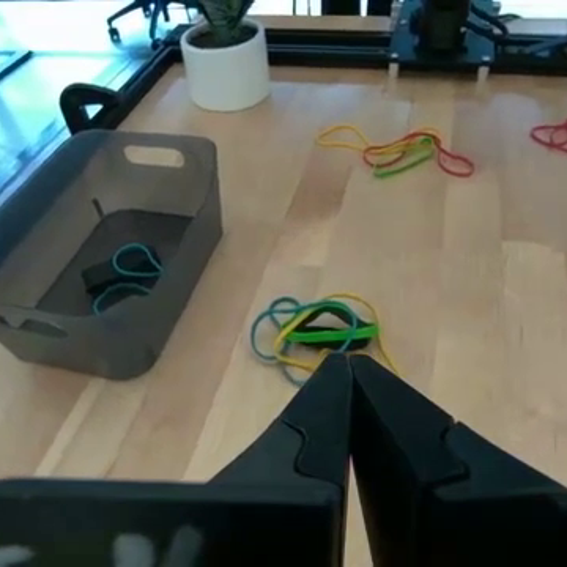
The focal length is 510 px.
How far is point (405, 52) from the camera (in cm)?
63.2
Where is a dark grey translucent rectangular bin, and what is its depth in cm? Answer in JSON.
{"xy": [100, 202], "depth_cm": 47.8}
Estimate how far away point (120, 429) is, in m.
0.336
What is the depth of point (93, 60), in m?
2.950
